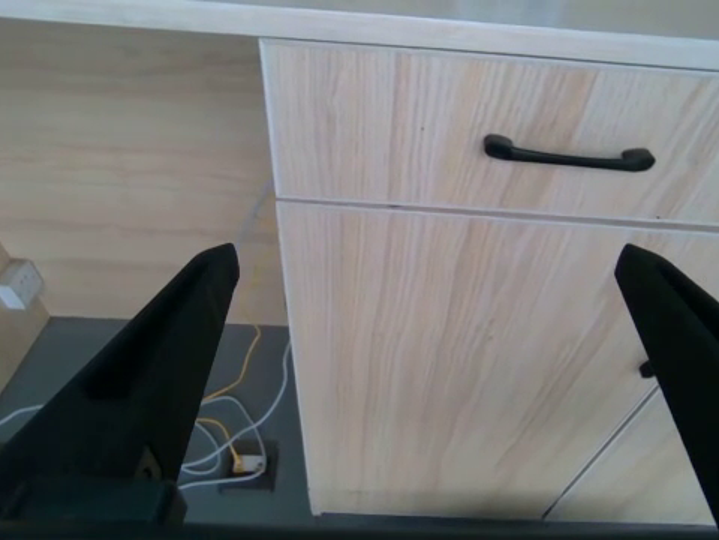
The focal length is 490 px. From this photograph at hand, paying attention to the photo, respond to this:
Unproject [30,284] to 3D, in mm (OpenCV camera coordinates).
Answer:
(-804, 36, 1287)

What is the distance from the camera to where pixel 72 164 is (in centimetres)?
108.4

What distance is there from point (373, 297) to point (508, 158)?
0.185 metres

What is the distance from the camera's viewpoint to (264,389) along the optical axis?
1266 mm

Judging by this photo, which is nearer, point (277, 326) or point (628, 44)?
point (628, 44)

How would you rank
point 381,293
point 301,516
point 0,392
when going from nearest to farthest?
point 381,293, point 301,516, point 0,392

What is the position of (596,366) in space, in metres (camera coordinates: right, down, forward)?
(0.251, 0.102, 0.510)

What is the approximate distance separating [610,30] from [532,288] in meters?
0.219

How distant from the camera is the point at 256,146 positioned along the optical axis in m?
0.993

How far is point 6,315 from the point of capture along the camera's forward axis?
1254 millimetres

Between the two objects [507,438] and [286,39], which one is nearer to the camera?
[286,39]

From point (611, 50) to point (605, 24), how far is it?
1.5 cm

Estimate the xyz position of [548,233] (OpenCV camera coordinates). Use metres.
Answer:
(0.151, -0.029, 0.388)

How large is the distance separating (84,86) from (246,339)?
2.263 feet

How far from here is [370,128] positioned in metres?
0.336

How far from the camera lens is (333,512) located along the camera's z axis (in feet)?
3.019

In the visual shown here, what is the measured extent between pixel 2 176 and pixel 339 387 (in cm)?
98.3

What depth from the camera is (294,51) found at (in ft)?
1.000

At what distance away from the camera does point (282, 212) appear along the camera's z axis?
1.303 feet

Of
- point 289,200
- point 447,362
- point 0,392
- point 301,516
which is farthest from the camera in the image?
point 0,392

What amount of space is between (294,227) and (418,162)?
116 mm

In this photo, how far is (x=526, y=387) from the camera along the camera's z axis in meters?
0.548

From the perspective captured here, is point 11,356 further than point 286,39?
Yes
